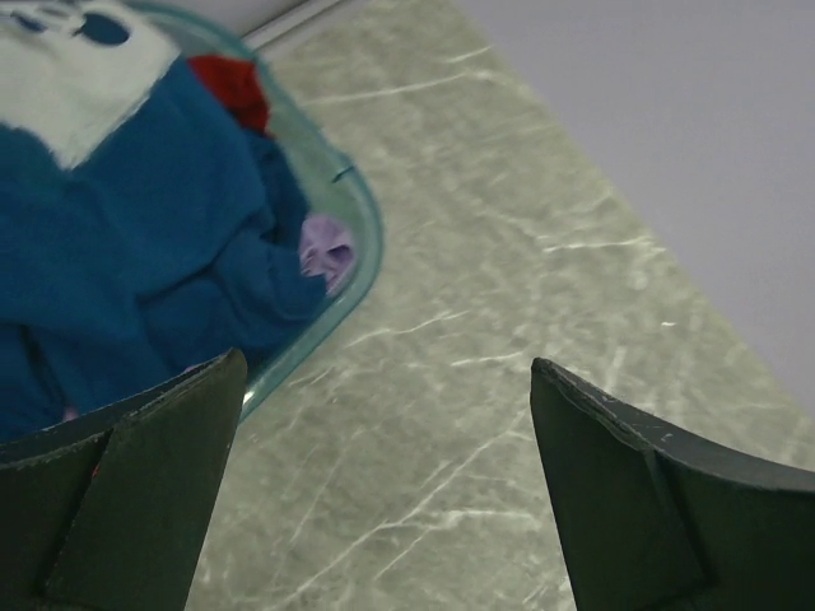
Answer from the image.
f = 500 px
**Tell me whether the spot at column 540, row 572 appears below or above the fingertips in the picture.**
In the picture, the spot at column 540, row 572 is below the fingertips.

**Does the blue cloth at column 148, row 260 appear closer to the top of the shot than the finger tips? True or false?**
True.

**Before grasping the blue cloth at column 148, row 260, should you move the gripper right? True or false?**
False.

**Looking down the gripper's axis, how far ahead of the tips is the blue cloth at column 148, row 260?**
It's 0.09 metres.

